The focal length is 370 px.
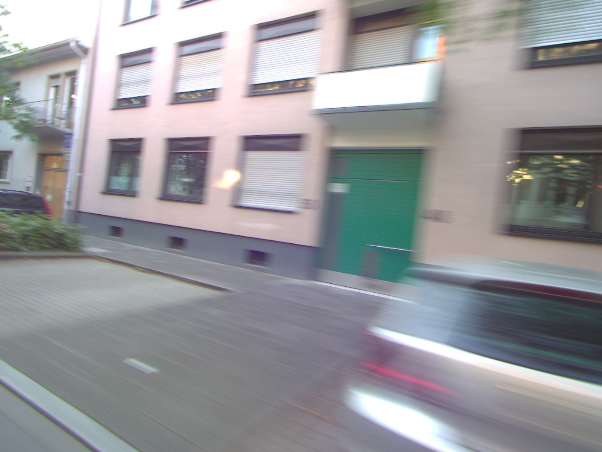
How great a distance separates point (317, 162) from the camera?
919cm

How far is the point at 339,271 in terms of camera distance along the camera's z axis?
9.05 metres

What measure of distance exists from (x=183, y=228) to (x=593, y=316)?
36.0ft

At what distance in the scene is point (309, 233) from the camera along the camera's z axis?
9170 mm

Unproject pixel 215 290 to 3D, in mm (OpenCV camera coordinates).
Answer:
(-1757, 1277, 7555)

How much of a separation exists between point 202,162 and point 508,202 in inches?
404

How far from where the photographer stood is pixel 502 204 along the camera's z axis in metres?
7.13

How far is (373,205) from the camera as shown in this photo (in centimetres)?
875

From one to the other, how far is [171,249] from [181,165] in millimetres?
3096

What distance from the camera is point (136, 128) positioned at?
1284cm

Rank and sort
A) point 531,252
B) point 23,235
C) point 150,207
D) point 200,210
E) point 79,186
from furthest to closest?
point 79,186
point 150,207
point 200,210
point 23,235
point 531,252

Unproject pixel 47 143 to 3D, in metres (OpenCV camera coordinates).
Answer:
(-11.12, -3.48, 16.10)

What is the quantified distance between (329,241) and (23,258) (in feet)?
23.7

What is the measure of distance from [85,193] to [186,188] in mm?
4377

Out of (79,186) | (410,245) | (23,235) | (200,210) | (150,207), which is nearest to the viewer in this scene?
(410,245)

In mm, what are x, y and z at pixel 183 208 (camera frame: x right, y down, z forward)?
(-3651, -513, 11445)

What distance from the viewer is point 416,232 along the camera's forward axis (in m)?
8.22

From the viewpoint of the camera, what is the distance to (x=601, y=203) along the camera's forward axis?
6583 millimetres

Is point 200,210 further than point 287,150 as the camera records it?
Yes

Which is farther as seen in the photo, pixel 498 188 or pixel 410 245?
pixel 410 245

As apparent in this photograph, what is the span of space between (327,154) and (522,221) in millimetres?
4431

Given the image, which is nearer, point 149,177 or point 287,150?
point 287,150

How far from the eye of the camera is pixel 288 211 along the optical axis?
31.1ft
